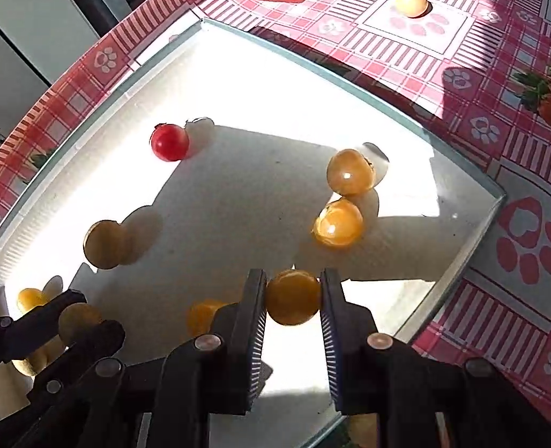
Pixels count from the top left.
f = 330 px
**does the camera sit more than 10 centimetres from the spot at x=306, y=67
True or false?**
true

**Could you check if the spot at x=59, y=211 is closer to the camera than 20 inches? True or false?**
true

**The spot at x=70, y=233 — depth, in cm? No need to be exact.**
about 19 centimetres

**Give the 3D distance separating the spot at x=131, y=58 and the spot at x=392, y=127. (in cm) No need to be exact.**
about 19 centimetres

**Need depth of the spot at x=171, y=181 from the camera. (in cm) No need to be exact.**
about 18 centimetres

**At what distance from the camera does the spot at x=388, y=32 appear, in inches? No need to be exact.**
about 8 inches

